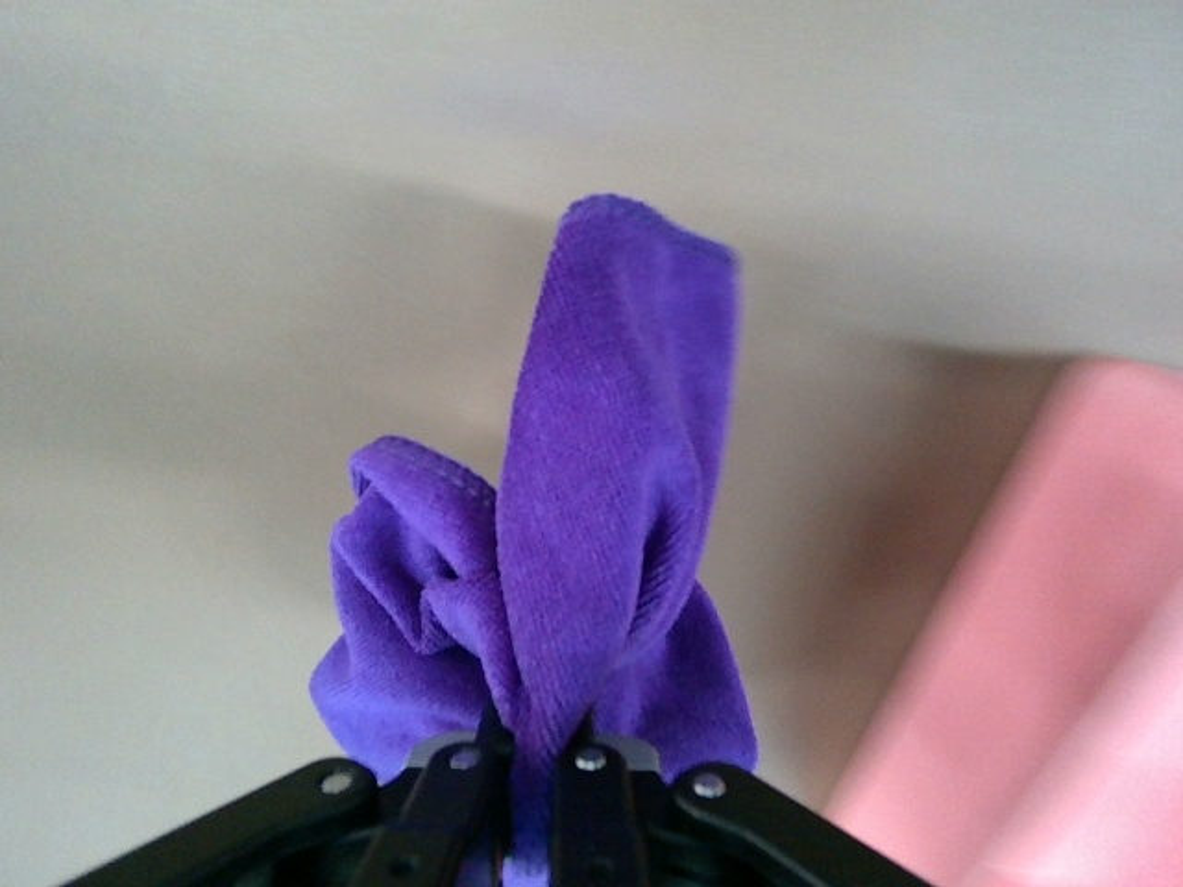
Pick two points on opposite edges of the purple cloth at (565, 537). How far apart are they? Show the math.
Actual span ≈ 8.1 cm
Endpoints: (331, 548), (704, 532)
Apparent span = sqrt((704 - 331)^2 + (548 - 532)^2) = 373 px
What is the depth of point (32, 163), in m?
0.24
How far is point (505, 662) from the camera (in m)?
0.13
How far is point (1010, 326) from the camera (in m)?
0.27
